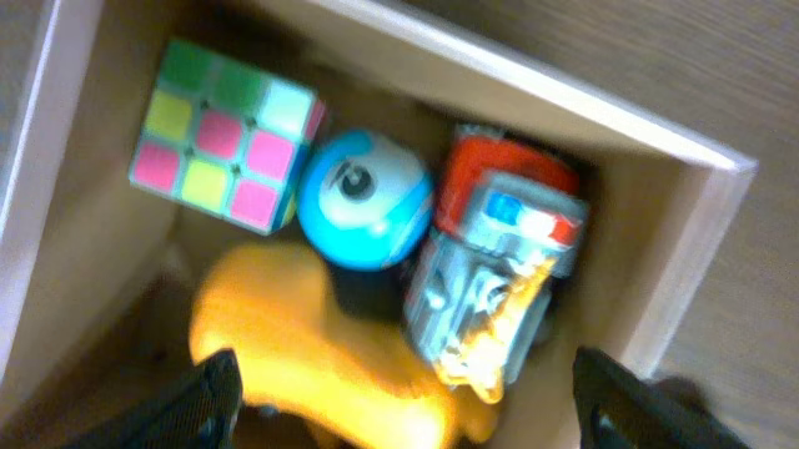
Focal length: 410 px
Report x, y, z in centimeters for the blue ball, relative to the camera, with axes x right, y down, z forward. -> (-1.2, -0.9, 16.2)
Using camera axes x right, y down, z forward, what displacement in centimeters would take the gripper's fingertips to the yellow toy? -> (-3.8, 1.3, 6.4)
